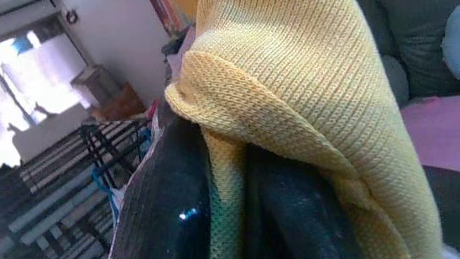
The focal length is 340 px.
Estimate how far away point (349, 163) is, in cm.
5.9
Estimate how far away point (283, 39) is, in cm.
7.3
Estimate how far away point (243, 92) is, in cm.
6.2
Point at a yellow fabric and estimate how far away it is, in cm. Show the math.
Position in the image: (281, 75)
Edge pixels: (194, 121), (385, 79)
Apparent size = sqrt((385 - 194)^2 + (121 - 79)^2) = 196 px
Real size: about 4.0 cm
Depth = focal length * real size / apparent size = 340 * 4.0 / 196 = 6.9 cm
